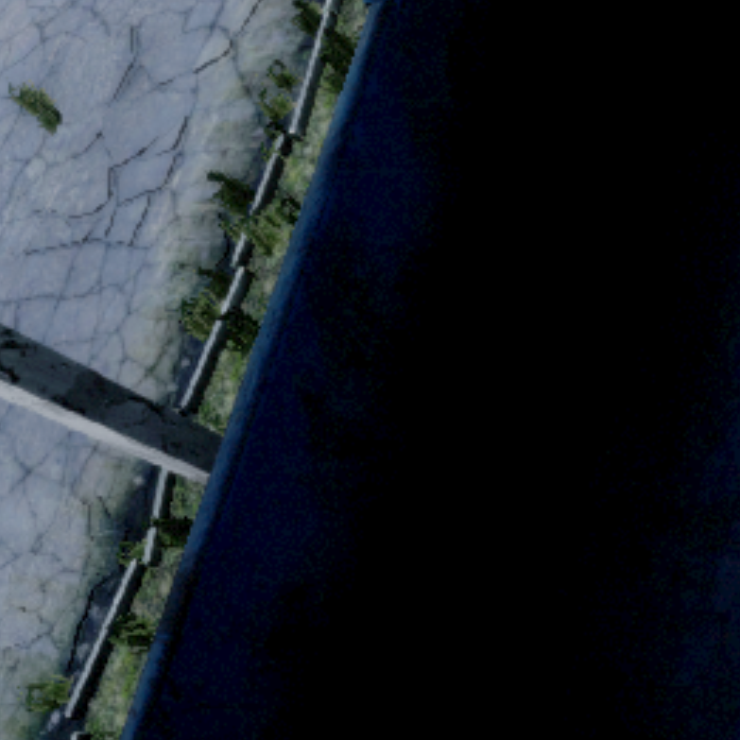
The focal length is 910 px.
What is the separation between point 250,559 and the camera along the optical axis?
4257mm

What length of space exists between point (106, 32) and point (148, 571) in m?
7.54

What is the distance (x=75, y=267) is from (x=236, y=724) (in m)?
7.71

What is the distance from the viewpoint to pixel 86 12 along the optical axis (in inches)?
513

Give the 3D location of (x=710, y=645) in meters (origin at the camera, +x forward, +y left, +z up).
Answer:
(3.78, -1.51, -1.22)

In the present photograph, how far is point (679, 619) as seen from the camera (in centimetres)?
395

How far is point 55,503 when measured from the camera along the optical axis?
9.43 meters

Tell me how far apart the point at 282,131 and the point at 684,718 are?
7.49m

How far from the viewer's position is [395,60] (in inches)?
194

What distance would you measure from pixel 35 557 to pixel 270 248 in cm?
383

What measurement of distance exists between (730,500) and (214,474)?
2388mm

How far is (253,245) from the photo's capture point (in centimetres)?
933

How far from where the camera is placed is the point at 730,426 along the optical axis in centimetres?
418

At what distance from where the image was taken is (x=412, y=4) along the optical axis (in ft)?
16.5

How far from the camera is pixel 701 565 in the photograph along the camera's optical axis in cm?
399

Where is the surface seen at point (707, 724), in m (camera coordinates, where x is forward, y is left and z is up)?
(3.62, -1.45, -1.52)

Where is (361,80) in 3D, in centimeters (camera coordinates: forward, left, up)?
(477, 1, 143)
